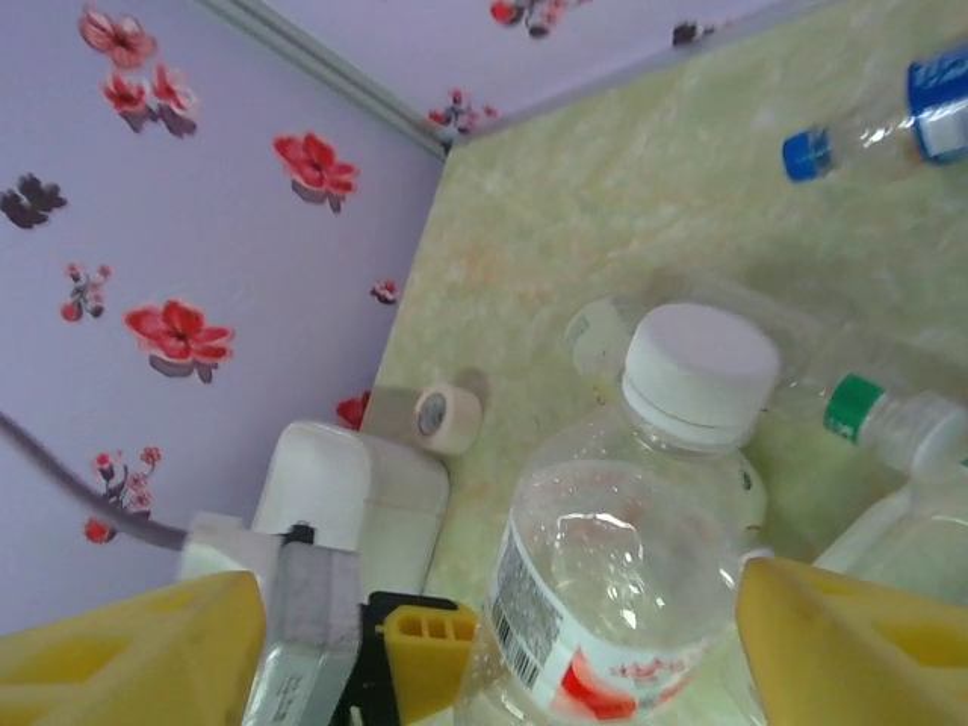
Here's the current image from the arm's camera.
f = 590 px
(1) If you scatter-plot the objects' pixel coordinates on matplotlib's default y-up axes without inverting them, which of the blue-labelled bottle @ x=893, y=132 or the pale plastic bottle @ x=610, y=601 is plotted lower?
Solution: the blue-labelled bottle
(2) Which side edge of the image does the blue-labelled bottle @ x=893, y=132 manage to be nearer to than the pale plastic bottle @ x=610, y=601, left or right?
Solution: right
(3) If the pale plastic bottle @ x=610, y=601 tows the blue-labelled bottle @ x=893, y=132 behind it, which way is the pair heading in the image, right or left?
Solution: left
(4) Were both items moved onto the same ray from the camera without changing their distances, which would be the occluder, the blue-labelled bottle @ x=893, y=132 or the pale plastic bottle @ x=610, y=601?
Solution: the pale plastic bottle
